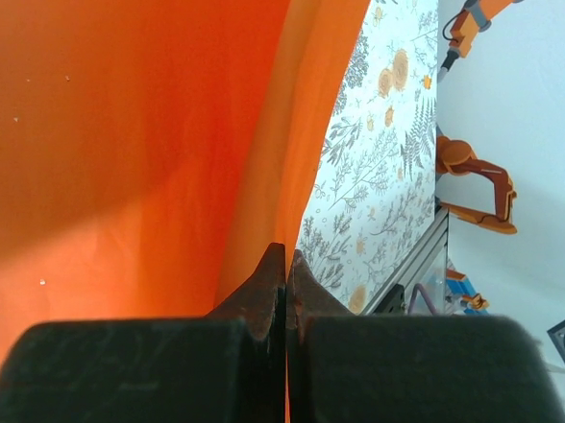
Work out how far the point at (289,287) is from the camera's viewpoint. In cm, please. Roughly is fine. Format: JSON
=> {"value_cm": 10}
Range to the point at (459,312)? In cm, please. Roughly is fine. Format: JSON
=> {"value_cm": 75}
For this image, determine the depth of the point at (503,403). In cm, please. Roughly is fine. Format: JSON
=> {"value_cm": 3}
